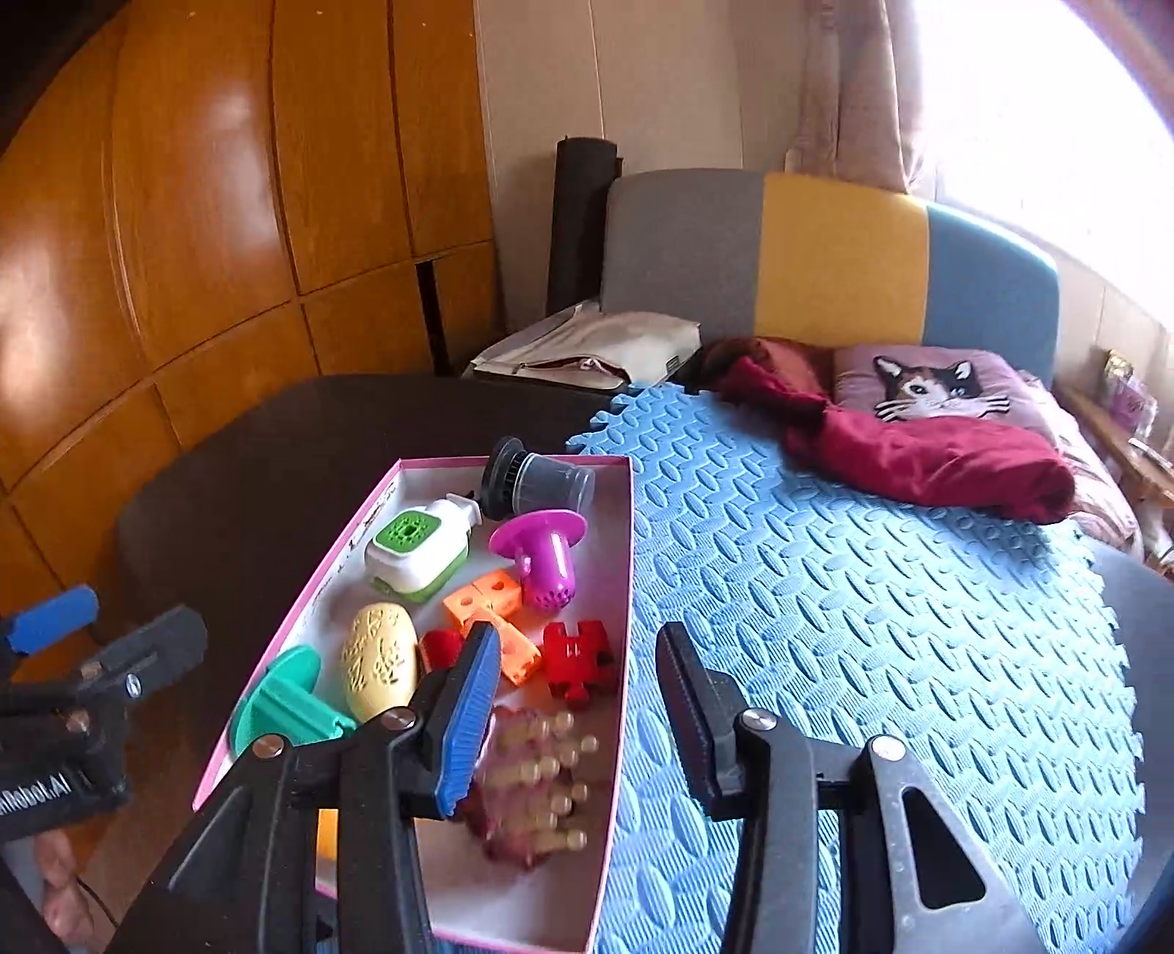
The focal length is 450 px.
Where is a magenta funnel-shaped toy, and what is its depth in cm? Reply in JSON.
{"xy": [540, 538], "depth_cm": 24.3}
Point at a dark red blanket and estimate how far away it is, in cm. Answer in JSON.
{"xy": [935, 461], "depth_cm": 30.1}
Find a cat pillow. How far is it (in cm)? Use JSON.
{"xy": [894, 382], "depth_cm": 61.0}
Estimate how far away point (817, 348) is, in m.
0.794
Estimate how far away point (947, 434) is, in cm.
32.6
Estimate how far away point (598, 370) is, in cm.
60.2
